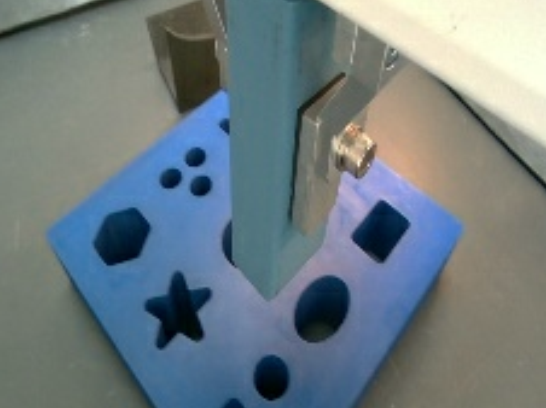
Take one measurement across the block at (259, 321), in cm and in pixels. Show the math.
Physical size ≈ 23.7 cm
Edge pixels: (78, 205), (364, 389)
Size in pixels = √((364 - 78)² + (389 - 205)²) = 340 px
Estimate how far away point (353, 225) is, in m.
0.288
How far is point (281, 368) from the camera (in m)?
0.245
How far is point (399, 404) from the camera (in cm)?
27.6
